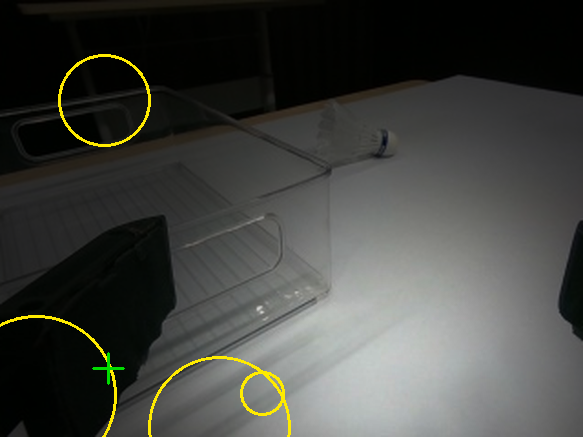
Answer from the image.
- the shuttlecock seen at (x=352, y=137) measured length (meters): 0.070
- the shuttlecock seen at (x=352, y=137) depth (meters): 0.376
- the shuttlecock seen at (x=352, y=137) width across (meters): 0.047
